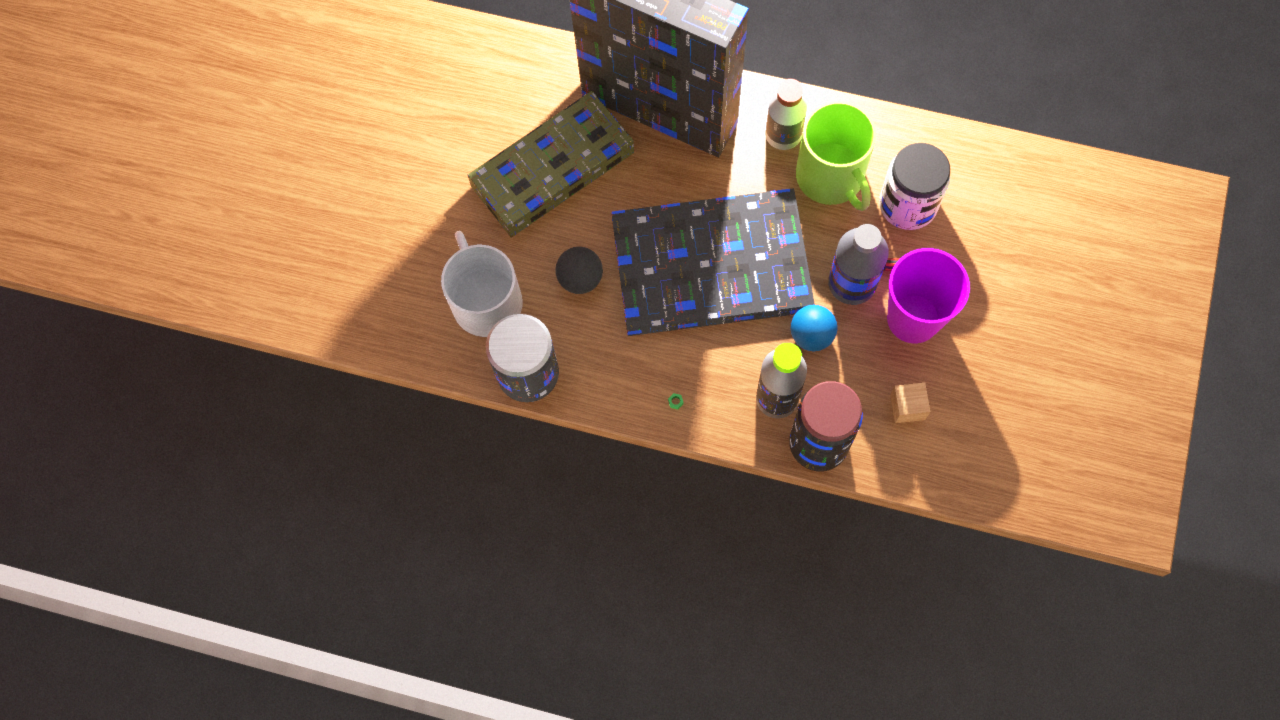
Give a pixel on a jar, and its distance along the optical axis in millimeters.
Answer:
(915, 186), 1613 millimeters

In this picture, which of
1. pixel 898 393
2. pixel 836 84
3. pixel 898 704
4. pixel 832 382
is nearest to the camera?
pixel 832 382

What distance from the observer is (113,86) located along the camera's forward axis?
179.6cm

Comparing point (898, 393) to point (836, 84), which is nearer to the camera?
point (898, 393)

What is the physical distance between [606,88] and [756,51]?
854 mm

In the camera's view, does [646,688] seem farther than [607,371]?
Yes

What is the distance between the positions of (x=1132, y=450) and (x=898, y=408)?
27.8cm

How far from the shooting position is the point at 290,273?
1710mm

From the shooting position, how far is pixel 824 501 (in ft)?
7.388

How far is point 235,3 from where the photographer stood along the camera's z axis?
1.829m

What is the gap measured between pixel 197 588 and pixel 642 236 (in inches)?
40.60

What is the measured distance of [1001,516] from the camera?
5.240 feet

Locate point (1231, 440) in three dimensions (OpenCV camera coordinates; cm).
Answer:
(95.8, 13.0, 226.6)

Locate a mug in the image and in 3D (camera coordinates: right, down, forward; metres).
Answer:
[836, 144], at (0.245, -0.268, 1.741)

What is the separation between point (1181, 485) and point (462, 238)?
34.55 inches

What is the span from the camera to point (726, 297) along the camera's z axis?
166.3 cm

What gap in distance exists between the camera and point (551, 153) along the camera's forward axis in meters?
1.711

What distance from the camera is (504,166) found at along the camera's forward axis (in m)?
1.707

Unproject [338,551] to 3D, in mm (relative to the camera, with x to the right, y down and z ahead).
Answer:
(-484, 307, 2246)
